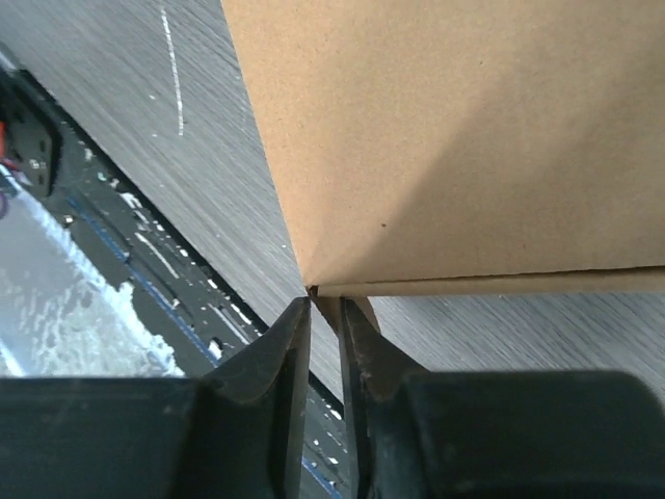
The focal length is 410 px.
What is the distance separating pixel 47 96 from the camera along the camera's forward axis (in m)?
0.317

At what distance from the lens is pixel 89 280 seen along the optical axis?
1.230ft

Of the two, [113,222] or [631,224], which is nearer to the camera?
[631,224]

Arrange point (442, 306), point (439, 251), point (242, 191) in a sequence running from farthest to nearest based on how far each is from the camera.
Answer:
point (242, 191) → point (442, 306) → point (439, 251)

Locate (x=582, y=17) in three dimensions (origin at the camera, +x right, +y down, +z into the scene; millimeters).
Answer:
(50, -47, 80)

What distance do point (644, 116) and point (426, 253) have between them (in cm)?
5.6

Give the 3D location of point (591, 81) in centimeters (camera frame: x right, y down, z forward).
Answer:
(5.4, -3.5, 8.2)

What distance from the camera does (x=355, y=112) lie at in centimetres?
11.1

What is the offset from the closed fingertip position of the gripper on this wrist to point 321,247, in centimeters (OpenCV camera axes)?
(0.0, -2.0, -1.6)

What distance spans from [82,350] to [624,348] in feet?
1.599

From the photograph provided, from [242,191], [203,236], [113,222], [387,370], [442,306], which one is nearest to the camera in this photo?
[387,370]

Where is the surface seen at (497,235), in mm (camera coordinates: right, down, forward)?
(42, -5, 101)

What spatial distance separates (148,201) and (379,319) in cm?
18.7

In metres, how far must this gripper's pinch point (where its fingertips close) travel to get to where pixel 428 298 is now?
0.066

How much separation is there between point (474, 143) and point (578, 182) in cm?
2.4

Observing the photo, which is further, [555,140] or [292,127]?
[292,127]

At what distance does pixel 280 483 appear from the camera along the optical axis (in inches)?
2.87

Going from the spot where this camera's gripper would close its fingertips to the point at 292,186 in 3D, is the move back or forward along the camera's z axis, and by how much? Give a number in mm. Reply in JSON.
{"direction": "back", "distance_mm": 18}

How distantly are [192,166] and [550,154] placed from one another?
0.210m

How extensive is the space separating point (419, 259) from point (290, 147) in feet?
0.170

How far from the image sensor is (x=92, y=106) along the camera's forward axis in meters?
0.285

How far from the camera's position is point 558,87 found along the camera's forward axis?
0.280 feet

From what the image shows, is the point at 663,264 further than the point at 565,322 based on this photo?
No

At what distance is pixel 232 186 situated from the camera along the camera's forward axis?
237 millimetres

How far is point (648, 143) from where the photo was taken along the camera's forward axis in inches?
3.18

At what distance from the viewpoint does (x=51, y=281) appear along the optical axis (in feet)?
1.404

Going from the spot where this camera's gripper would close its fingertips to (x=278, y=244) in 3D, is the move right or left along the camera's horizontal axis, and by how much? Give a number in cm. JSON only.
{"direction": "left", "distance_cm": 2.5}
